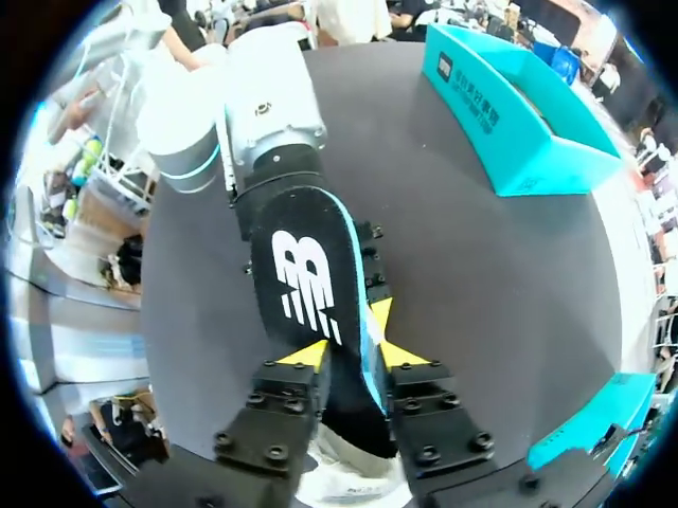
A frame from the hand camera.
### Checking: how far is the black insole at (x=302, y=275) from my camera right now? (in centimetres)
11.2 centimetres

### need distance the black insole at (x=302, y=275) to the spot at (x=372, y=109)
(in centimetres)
35.4 centimetres

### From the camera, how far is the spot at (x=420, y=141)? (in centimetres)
30.3 centimetres

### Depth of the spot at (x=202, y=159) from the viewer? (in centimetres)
20.2 centimetres

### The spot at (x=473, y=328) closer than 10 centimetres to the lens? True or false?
false

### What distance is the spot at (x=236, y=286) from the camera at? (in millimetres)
268 millimetres

